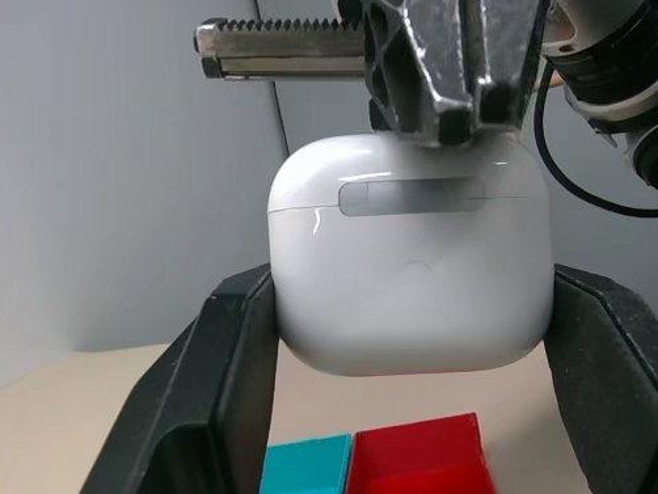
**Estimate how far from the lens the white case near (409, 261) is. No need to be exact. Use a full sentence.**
The range from the camera to the white case near (409, 261) is 0.09 m.

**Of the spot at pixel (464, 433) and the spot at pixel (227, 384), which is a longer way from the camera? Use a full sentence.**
Between the spot at pixel (464, 433) and the spot at pixel (227, 384), the object deeper in the scene is the spot at pixel (464, 433).

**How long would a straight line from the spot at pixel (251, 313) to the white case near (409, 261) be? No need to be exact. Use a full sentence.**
The Euclidean distance from the spot at pixel (251, 313) to the white case near (409, 261) measures 0.03 m.

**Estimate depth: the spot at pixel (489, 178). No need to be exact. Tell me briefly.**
The spot at pixel (489, 178) sits 0.08 m from the camera.

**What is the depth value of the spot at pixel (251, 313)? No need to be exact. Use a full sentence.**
From the lens, the spot at pixel (251, 313) is about 0.08 m away.

